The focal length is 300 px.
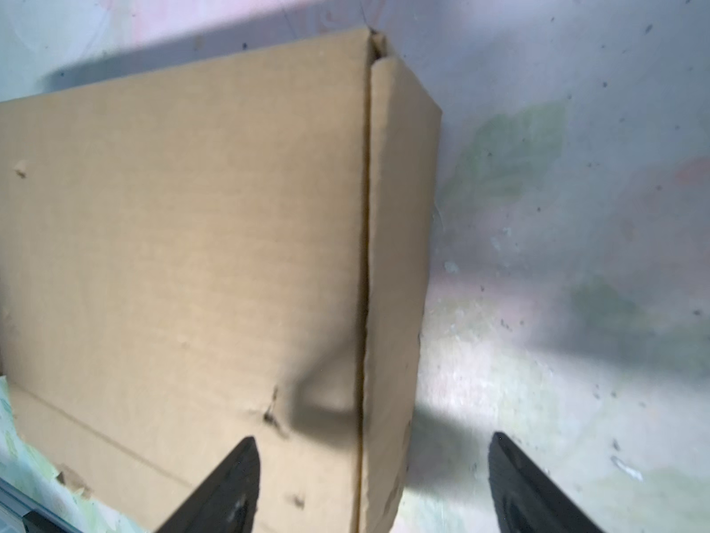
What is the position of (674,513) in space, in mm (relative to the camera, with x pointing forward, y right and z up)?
(103, 122, -88)

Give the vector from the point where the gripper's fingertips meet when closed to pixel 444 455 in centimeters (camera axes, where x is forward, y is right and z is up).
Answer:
(4.9, 4.0, -3.2)

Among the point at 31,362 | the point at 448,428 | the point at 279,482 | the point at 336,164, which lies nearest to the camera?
the point at 336,164

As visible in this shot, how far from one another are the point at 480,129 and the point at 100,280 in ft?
0.586

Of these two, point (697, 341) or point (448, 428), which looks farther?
point (448, 428)

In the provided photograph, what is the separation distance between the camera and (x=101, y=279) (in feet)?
0.473

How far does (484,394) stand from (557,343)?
0.120 feet

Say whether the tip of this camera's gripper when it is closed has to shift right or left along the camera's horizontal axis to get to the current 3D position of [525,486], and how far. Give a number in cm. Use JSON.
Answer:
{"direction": "right", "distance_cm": 3.6}

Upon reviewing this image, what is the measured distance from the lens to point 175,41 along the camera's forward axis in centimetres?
17.9

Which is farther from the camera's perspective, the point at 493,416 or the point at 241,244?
the point at 493,416

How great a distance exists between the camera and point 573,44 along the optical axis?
3.96 inches

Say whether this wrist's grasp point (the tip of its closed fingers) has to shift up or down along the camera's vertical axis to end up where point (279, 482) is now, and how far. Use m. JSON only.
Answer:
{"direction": "down", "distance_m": 0.021}

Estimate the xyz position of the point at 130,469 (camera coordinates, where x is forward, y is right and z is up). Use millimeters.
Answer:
(159, -117, -100)

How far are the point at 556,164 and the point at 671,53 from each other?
40 millimetres

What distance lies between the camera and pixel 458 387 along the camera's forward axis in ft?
0.439

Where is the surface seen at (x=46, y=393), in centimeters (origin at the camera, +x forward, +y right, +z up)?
(19.4, -19.2, -7.4)

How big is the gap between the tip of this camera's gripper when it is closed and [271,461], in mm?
42

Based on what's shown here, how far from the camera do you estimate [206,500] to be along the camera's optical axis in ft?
0.224

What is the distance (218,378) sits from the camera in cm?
11.6

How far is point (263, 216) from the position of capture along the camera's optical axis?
9.7cm

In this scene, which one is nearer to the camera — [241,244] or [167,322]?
[241,244]

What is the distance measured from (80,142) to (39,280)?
0.288 ft

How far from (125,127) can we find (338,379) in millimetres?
120

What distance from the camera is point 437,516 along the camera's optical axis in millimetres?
148

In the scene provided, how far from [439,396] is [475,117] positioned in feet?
0.375

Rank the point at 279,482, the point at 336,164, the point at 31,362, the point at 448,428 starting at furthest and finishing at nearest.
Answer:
the point at 31,362 > the point at 448,428 > the point at 279,482 > the point at 336,164

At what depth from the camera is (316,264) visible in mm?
90
